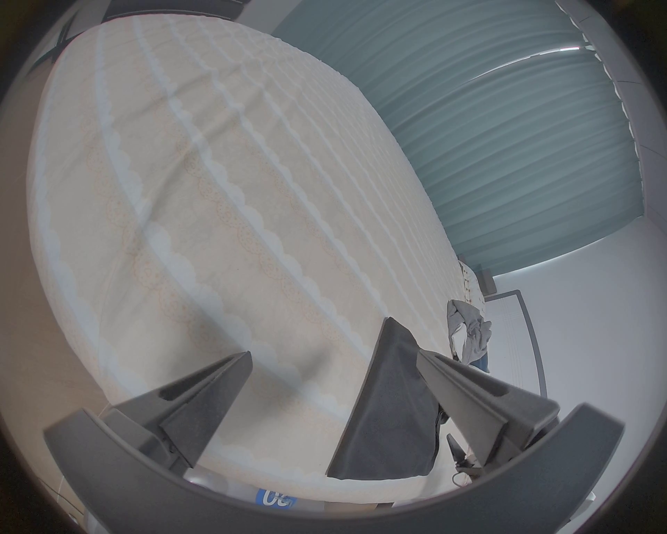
The camera's distance to the spot at column 381, row 232 is greater than its distance to the spot at column 338, row 198 by 7.0 cm.
Seen from the camera, the spot at column 388, row 179 lies at a depth of 48.8 cm.
The camera is separated from the spot at column 446, row 143 by 107.7 cm.
The spot at column 184, row 159 is at a depth of 11.4 cm.
The camera depth at the spot at column 363, row 421 is 15.6 cm.
From the spot at column 388, row 179 to the spot at column 184, row 159 it is 50.3 cm.
The spot at column 349, row 103 has a depth from the camera of 53.4 cm.
